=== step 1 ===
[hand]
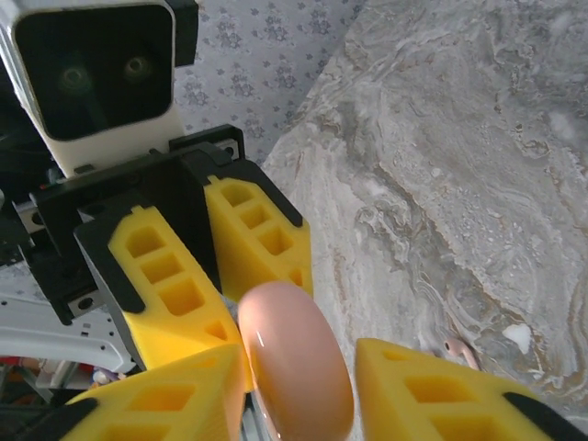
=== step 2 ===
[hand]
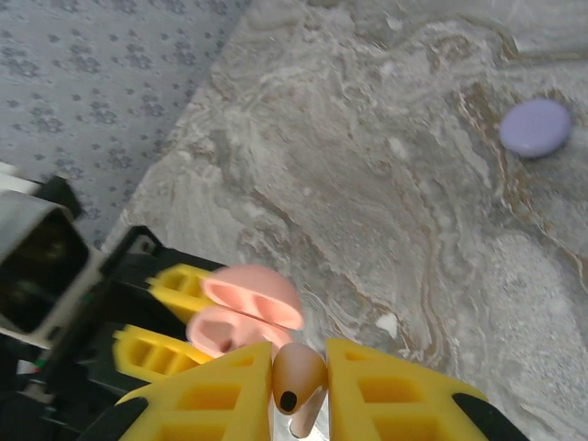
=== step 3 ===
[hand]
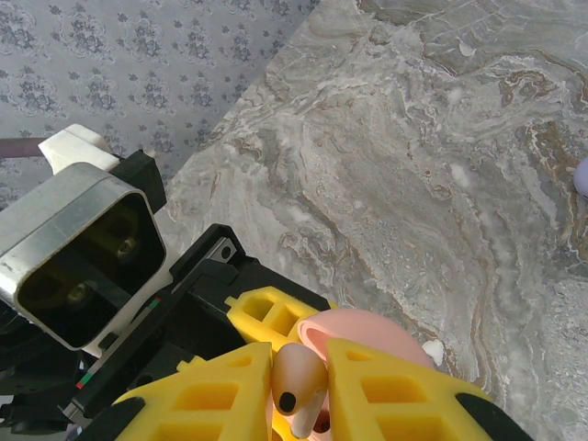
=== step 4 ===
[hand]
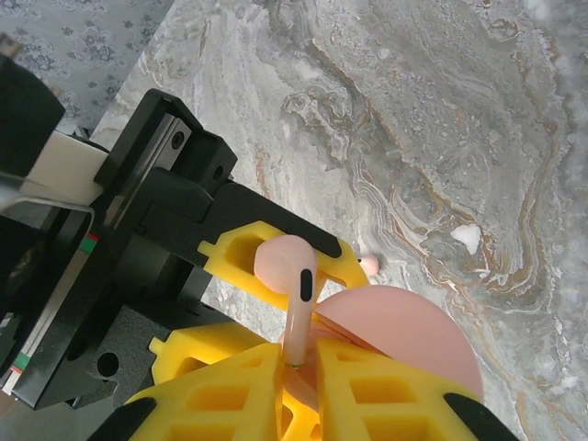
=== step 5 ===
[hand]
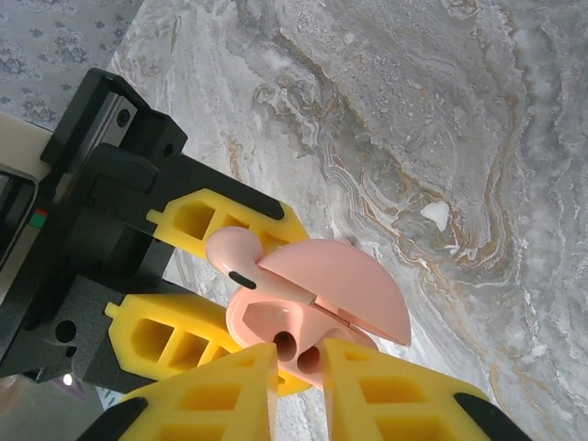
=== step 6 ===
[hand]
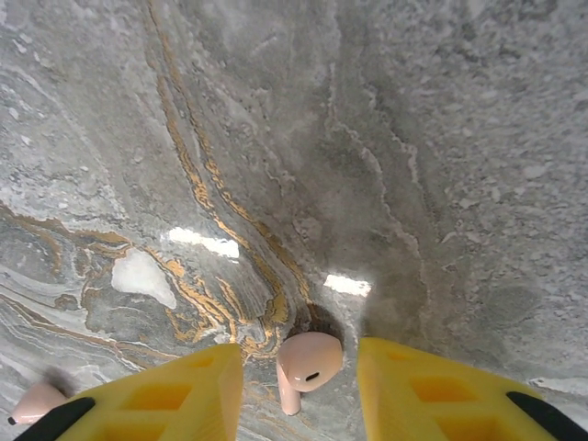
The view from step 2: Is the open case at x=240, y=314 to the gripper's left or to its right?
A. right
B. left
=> B
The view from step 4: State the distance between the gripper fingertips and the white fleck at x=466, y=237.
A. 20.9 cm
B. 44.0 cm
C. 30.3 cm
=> A
